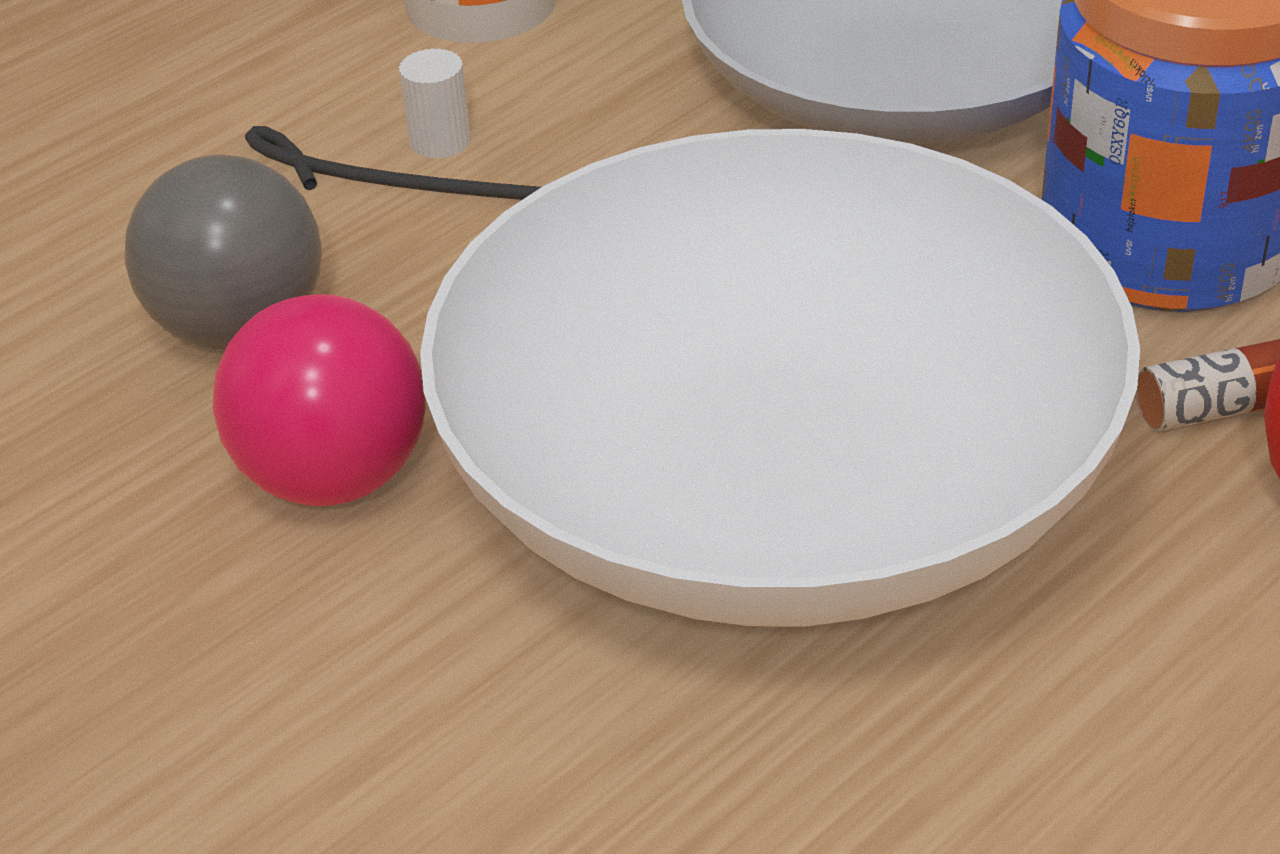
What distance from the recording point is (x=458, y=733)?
52.9 centimetres

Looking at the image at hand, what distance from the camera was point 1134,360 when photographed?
0.55 metres

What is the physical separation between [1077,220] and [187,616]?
0.28 metres

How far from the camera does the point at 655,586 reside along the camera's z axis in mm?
503

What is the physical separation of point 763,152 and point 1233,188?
0.13 m

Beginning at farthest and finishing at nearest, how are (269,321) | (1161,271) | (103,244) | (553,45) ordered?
(553,45) → (103,244) → (1161,271) → (269,321)

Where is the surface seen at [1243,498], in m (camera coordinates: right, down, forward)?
(0.161, 0.019, 0.578)

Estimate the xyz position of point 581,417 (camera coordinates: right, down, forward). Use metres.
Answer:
(-0.016, -0.003, 0.603)

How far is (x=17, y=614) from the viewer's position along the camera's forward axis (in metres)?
0.57

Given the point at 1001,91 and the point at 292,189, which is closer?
the point at 292,189

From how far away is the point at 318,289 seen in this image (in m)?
0.66

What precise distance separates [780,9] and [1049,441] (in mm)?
245

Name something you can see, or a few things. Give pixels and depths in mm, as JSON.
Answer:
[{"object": "bowl", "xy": [886, 62], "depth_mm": 738}]

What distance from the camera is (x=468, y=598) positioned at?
0.56m

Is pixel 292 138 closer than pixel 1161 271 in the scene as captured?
No

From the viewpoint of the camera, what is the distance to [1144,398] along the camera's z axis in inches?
23.59

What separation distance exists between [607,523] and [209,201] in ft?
0.48

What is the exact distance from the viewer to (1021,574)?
561mm
